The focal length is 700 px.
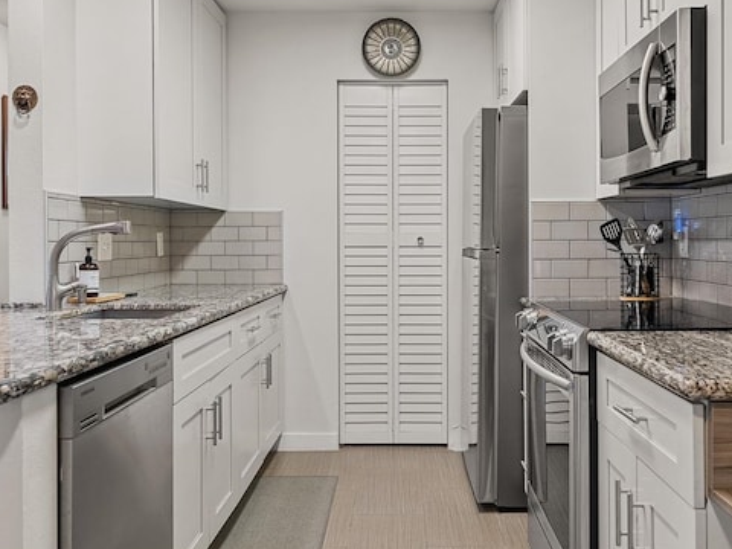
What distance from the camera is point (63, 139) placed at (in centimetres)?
268

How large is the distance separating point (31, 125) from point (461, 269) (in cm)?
223

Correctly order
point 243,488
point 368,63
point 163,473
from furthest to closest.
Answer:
point 368,63
point 243,488
point 163,473

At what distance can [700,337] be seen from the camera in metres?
1.69

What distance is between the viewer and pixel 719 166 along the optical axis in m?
1.79

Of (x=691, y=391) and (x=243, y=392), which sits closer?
(x=691, y=391)

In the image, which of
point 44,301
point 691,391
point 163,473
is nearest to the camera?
point 691,391

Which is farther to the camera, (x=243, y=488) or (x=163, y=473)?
(x=243, y=488)

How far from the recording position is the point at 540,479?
2303 millimetres

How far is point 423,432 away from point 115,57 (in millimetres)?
2472

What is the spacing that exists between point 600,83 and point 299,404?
7.71ft

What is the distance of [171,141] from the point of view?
9.92ft

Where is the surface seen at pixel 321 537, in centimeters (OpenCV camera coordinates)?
(-18, 104, 281)

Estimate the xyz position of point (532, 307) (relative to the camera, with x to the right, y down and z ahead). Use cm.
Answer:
(64, 12, 265)

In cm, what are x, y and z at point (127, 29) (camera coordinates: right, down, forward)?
(-94, -96, 278)

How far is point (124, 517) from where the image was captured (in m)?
1.71

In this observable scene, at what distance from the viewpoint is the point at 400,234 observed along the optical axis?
13.0 ft

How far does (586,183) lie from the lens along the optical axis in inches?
117

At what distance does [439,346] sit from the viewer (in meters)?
3.93

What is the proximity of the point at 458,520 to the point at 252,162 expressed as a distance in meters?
2.20

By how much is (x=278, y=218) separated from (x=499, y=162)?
1468mm

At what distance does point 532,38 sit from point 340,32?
133 cm

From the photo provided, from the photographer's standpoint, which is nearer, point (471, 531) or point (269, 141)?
point (471, 531)
